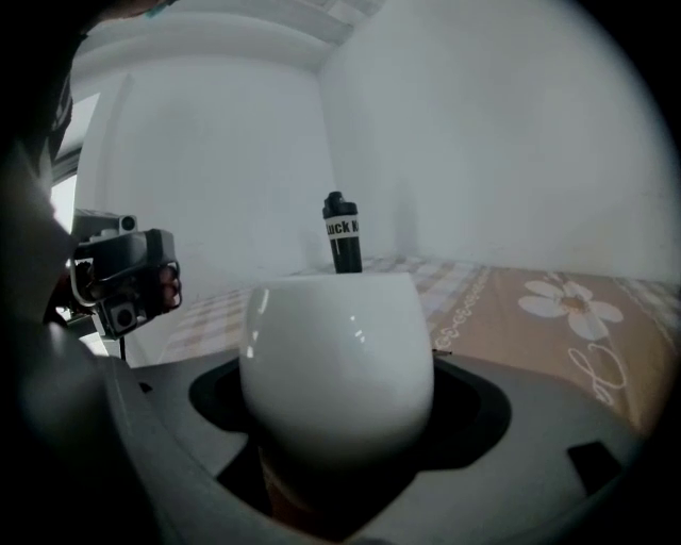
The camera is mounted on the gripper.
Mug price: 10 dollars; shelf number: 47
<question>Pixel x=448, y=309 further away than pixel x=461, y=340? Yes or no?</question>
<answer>yes</answer>
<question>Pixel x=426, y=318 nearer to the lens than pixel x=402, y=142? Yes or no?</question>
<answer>yes</answer>
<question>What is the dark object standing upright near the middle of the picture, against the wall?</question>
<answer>It is a dark bottle with a lid and a pale band of lettering.</answer>
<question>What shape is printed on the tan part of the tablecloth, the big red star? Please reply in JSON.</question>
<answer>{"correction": "It is not a red star", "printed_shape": "flower", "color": "white"}</answer>
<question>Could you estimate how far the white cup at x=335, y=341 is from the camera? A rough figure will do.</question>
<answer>50 millimeters</answer>
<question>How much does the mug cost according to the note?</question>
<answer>The mug costs 10 dollars.</answer>
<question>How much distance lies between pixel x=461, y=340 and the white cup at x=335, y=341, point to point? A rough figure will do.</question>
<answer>159 millimeters</answer>
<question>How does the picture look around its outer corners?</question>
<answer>Dark, with heavy black vignetting.</answer>
